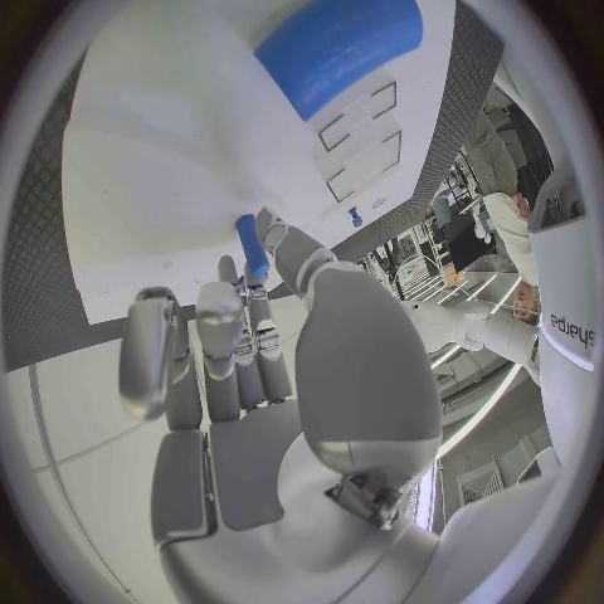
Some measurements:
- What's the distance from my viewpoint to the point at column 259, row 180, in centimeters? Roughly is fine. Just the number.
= 11
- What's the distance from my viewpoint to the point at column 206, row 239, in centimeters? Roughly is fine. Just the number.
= 13
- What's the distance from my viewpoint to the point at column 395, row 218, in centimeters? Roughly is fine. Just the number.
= 36
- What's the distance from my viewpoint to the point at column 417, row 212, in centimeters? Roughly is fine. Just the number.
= 39
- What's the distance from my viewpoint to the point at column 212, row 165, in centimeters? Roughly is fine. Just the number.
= 8
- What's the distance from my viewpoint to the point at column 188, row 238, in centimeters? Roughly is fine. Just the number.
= 12
